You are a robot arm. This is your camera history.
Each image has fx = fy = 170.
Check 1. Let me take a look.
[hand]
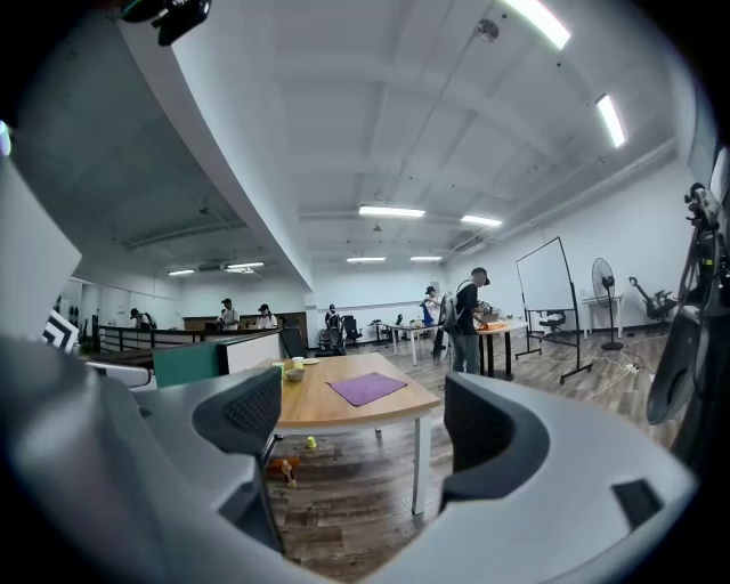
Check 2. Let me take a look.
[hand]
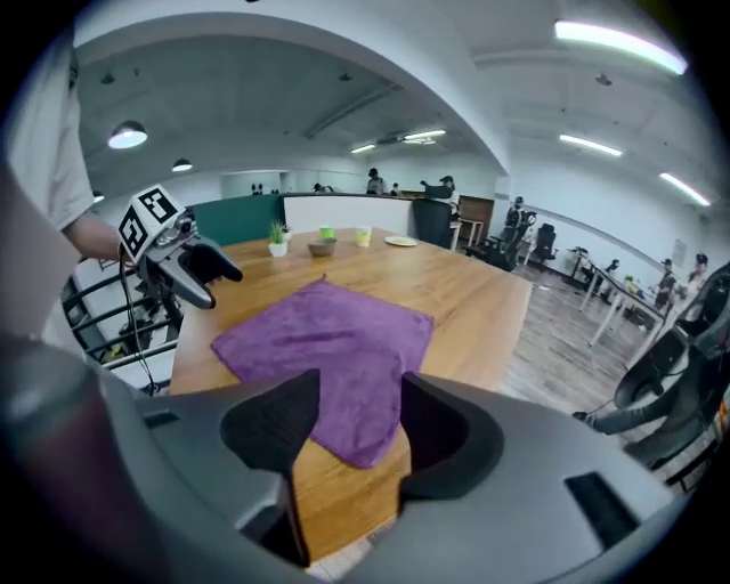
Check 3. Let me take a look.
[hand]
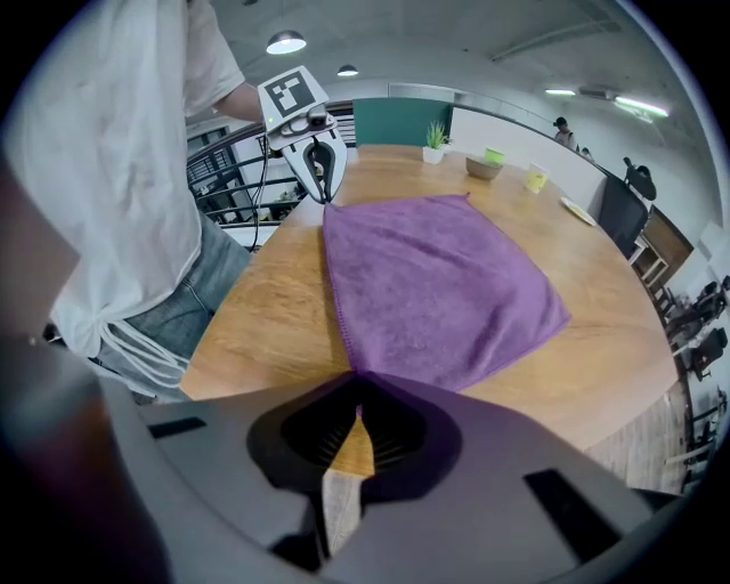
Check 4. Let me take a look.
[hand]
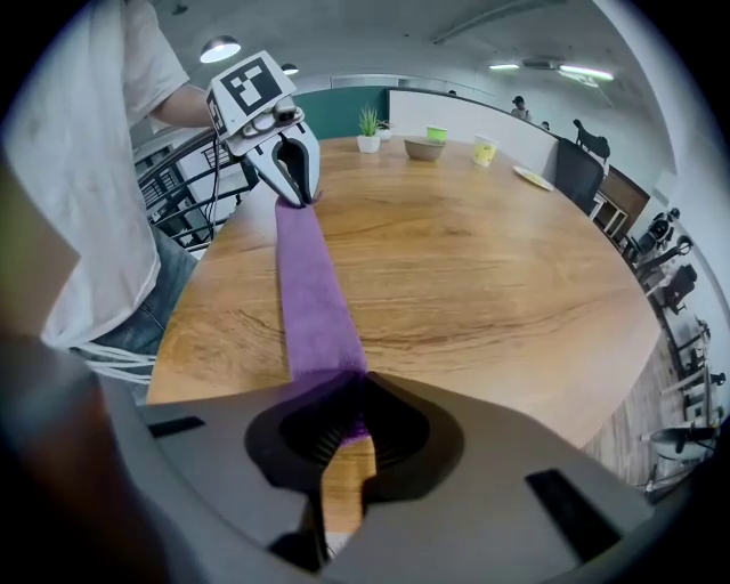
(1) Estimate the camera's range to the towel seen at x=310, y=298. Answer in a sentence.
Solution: Its depth is about 147 mm.
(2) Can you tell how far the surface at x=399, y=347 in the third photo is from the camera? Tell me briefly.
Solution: Roughly 143 mm from the viewpoint.
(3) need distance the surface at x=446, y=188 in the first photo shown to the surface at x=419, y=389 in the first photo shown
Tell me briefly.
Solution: 3968 mm
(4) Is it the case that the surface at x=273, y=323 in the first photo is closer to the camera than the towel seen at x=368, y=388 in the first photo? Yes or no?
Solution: No.
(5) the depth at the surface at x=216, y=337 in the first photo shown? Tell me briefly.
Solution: Somewhere near 1751 mm.
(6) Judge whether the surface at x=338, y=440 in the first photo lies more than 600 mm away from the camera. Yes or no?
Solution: Yes.
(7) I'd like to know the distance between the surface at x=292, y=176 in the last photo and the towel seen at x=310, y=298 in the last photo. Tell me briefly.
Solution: 211 mm or so.
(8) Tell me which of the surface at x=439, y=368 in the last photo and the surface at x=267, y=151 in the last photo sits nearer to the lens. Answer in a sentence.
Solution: I'd say the surface at x=439, y=368 in the last photo.
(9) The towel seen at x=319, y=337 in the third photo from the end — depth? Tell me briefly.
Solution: Around 267 mm.
